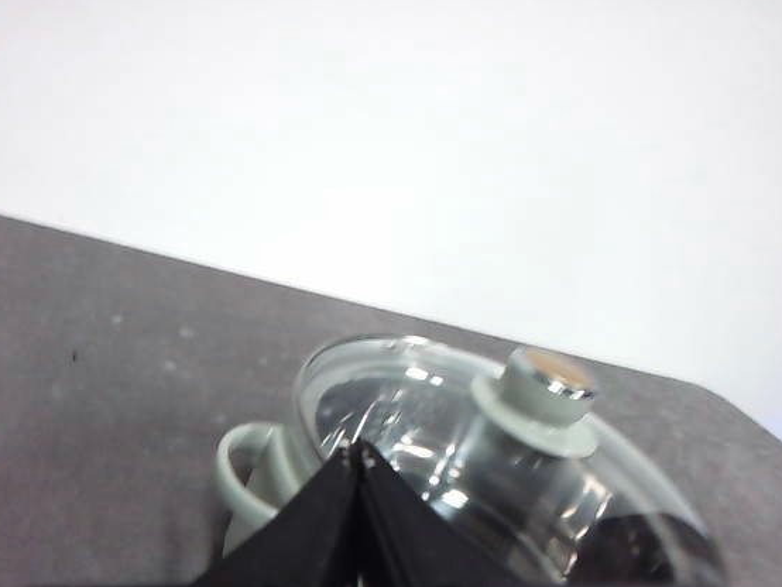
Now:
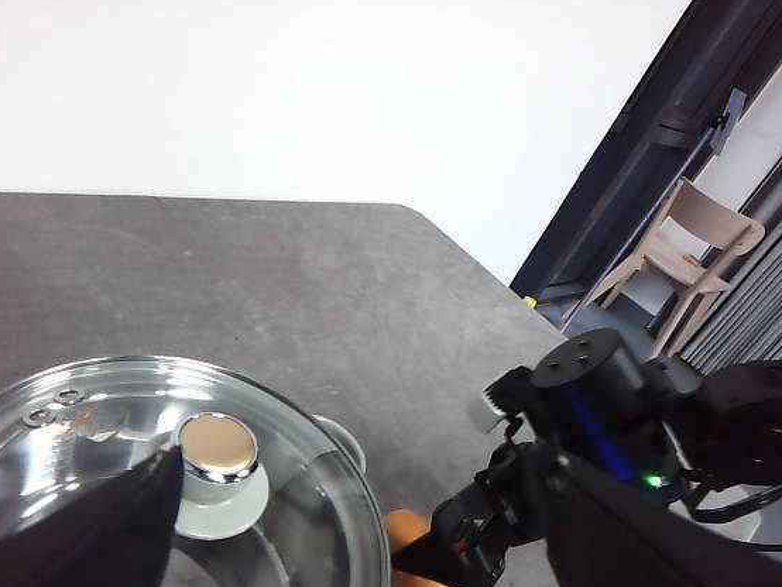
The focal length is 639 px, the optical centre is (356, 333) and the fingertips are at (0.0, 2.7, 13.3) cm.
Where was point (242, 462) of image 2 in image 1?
[578, 387]
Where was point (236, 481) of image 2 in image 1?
[572, 398]
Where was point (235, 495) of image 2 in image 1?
[562, 427]
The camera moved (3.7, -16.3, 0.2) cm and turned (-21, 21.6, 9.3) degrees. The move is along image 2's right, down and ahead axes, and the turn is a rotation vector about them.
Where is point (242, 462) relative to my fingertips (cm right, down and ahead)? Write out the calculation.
Same point in image 1: (578, 387)
Lens distortion: small
Corrected for the turn = (578, 387) rotated by (21, -21.6, -9.3) degrees = (317, 132)
Parallax in y = 132 - 462 = -330 px
Pixels from centre = 132 - 333 = -201 px
Depth = (focal length · move down - pixels from centre · move ahead) / parallax = (639 · (-16.3) - (-201) · 0.2) / (-330) = (-10415.7 - (-40.2)) / (-330) = -10375.5 / (-330) = 31.4 cm
Right of the camera = (x - centre x) · depth / focal length = (242 - 356) · 31.4 / 639 = -5.6 cm
Down from the camera = (y - centre y) · depth / focal length = (462 - 333) · 31.4 / 639 = 6.3 cm
From the fingertips = (right, down, depth) - fingertips = (-5.6, 6.3, 31.4) - (0.0, 2.7, 13.3) = (-5.6, 3.6, 18.1) cm
Between the fingers? no
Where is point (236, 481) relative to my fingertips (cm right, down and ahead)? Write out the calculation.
Same point in image 1: (572, 398)
Lens distortion: small
Corrected for the turn = (572, 398) rotated by (21, -21.6, -9.3) degrees = (313, 144)
Parallax in y = 144 - 481 = -337 px
Pixels from centre = 144 - 333 = -189 px
Depth = (focal length · move down - pixels from centre · move ahead) / parallax = (639 · (-16.3) - (-189) · 0.2) / (-337) = (-10415.7 - (-37.8)) / (-337) = -10377.9 / (-337) = 30.8 cm
Right of the camera = (x - centre x) · depth / focal length = (236 - 356) · 30.8 / 639 = -5.8 cm
Down from the camera = (y - centre y) · depth / focal length = (481 - 333) · 30.8 / 639 = 7.1 cm
From the fingertips = (right, down, depth) - fingertips = (-5.8, 7.1, 30.8) - (0.0, 2.7, 13.3) = (-5.8, 4.4, 17.5) cm
Between the fingers? no
